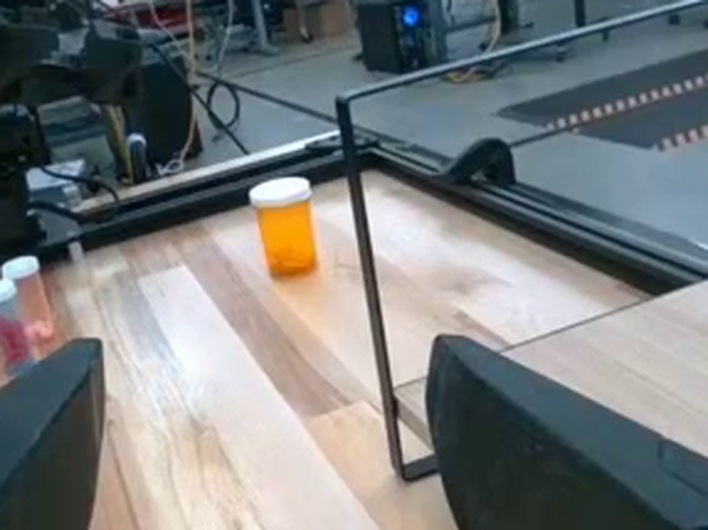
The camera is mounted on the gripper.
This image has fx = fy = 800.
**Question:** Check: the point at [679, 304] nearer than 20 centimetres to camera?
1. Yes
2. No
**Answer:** 2.

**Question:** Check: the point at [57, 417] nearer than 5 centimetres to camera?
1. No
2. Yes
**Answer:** 1.

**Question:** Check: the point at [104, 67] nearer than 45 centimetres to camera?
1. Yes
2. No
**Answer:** 2.

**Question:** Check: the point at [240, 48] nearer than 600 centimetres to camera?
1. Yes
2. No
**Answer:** 1.

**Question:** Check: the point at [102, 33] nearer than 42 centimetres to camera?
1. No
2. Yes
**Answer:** 1.

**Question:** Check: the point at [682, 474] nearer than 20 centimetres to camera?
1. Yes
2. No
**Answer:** 1.

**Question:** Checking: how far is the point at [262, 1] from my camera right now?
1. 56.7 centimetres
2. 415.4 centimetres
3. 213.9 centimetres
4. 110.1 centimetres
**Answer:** 2.

